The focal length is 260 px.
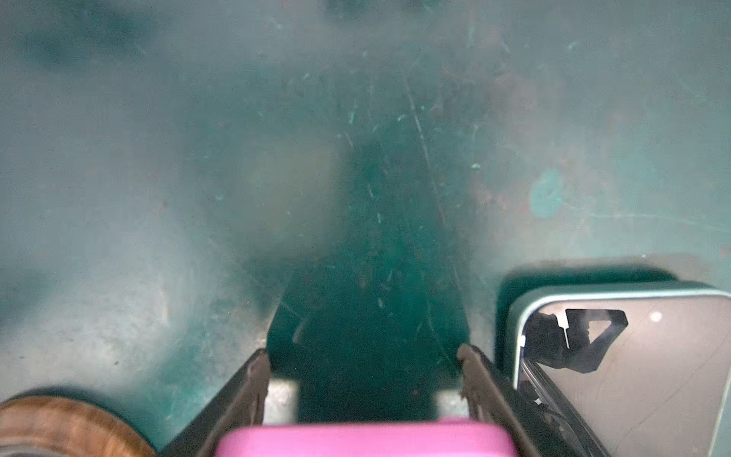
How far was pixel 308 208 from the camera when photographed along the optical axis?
0.292ft

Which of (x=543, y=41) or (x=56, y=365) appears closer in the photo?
(x=543, y=41)

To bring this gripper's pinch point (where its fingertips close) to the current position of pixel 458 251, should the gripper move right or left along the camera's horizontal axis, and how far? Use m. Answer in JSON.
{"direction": "right", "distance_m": 0.035}

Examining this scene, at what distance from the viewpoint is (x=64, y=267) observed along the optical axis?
3.72 inches

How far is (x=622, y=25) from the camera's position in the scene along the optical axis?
78mm

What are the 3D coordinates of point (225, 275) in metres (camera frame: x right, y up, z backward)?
(-0.049, -0.019, -0.094)

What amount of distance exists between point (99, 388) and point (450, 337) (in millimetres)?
140

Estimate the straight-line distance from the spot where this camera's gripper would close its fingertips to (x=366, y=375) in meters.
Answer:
0.007

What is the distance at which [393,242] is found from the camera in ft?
0.296

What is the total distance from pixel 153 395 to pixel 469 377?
0.122 m

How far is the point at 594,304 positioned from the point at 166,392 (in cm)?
16.3

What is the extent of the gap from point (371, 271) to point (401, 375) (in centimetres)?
4.1

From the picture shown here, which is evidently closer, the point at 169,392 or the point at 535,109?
the point at 535,109

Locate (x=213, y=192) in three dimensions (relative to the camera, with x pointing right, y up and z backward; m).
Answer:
(-0.051, 0.009, -0.089)

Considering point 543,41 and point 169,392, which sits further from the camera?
point 169,392

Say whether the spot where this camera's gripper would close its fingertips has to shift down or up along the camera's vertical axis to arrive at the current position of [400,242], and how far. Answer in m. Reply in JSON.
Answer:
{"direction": "up", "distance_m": 0.044}

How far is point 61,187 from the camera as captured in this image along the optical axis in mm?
90

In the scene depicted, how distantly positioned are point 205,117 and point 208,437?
0.085 metres

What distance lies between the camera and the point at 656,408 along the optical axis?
0.094 meters

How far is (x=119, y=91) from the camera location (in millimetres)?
84

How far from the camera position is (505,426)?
66 mm

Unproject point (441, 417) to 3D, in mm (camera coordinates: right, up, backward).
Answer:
(32, -73, -101)

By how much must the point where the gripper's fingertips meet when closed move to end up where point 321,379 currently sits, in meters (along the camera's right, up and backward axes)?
(-0.014, -0.007, -0.006)

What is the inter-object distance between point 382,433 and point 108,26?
5.42 inches

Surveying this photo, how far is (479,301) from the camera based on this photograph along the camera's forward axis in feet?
0.306
